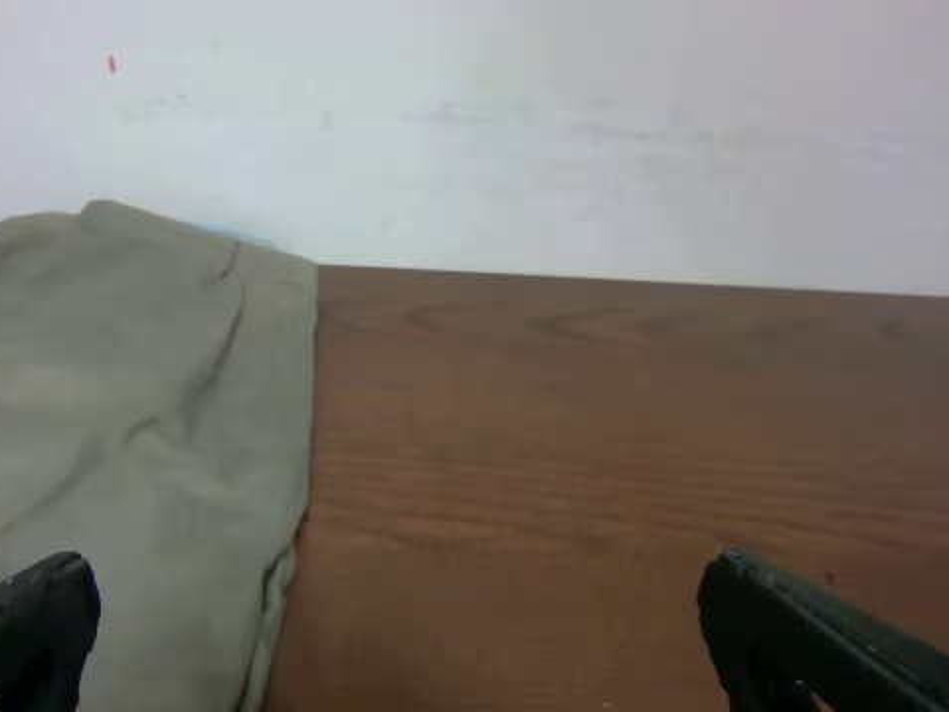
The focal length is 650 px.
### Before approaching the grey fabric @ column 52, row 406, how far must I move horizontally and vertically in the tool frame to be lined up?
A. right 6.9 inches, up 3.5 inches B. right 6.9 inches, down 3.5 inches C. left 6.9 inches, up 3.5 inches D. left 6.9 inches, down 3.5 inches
D.

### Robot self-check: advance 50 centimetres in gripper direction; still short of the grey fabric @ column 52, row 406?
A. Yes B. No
B.

